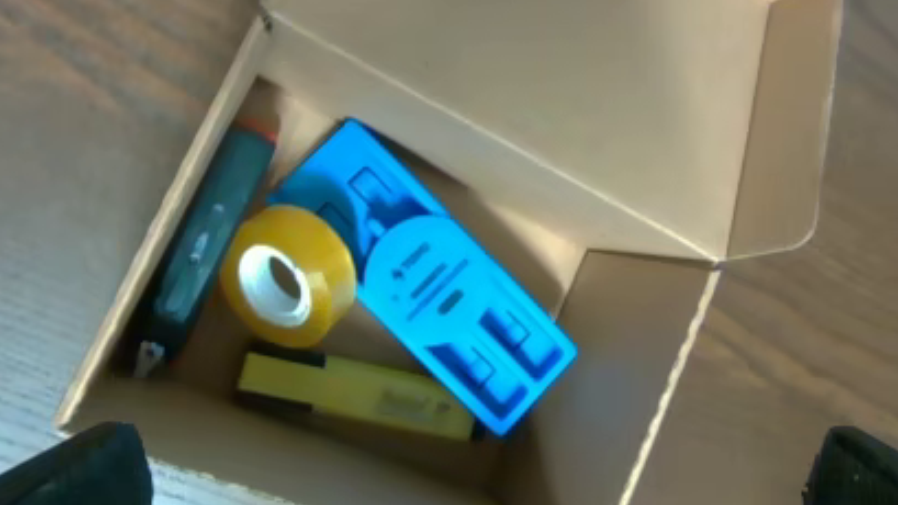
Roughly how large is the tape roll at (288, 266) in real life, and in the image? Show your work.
Physical size ≈ 5.2 cm
Edge pixels: (239, 227), (334, 322)
Size in pixels = √((334 − 239)² + (322 − 227)²) = 134 px
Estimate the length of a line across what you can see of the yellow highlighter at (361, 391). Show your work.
Physical size ≈ 2.4 cm
Edge pixels: (357, 417), (366, 363)
Size in pixels = √((366 − 357)² + (417 − 363)²) = 55 px
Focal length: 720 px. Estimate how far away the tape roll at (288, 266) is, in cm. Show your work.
Distance = focal length × physical size / size in pixels = 720 × 5.2 / 134 = 27.9 cm
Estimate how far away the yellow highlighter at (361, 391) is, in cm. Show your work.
Distance = focal length × physical size / size in pixels = 720 × 2.4 / 55 = 31.4 cm
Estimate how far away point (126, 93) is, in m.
0.292
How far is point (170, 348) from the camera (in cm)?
27.3
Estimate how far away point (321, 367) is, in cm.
30.7
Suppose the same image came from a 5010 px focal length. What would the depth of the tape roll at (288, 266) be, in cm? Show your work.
Distance = focal length × physical size / size in pixels = 5010 × 5.2 / 134 = 194.4 cm
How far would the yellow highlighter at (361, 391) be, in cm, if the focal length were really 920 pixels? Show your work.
Distance = focal length × physical size / size in pixels = 920 × 2.4 / 55 = 40.1 cm
